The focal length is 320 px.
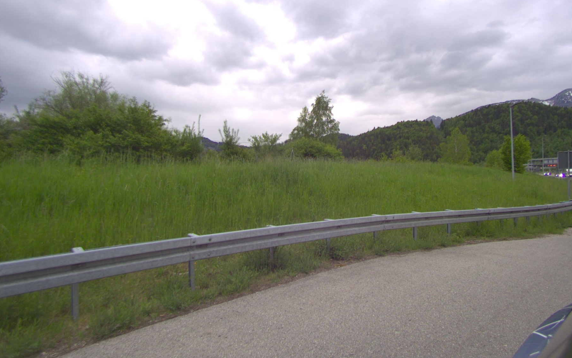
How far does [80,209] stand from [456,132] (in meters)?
64.4

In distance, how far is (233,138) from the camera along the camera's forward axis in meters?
16.7

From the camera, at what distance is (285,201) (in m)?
8.93

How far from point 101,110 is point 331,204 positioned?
944 cm

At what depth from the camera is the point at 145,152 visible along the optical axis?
12949mm

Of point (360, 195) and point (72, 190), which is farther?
point (360, 195)

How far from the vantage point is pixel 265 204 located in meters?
8.14

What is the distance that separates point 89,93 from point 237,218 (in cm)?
1082

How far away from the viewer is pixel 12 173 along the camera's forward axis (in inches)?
258

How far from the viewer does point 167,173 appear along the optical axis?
849cm

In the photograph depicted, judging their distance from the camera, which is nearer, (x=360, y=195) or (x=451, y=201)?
(x=360, y=195)

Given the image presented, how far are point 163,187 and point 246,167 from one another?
3388mm

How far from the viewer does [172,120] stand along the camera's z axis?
17.2m

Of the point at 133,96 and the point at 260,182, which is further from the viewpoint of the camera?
the point at 133,96

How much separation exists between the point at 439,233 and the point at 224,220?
17.9 ft

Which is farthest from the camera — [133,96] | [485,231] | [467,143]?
[467,143]

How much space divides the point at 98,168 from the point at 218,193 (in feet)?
13.0

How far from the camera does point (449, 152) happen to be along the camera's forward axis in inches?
2287

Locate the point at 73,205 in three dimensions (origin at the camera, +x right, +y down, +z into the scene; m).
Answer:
(-4.19, 0.50, 6.29)

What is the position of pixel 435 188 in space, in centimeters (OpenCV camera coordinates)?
(625, 36, 1316)

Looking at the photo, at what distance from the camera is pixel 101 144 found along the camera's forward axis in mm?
12105

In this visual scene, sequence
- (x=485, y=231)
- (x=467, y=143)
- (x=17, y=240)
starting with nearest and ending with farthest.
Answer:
(x=17, y=240), (x=485, y=231), (x=467, y=143)

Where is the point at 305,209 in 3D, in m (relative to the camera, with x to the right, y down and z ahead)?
(0.56, 0.82, 8.98)
